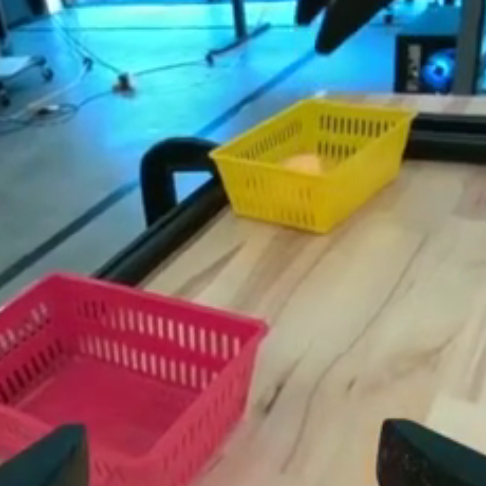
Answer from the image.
1. will need to grip the yellow slotted bin, how wide is it
Round it.
0.18 metres, roughly.
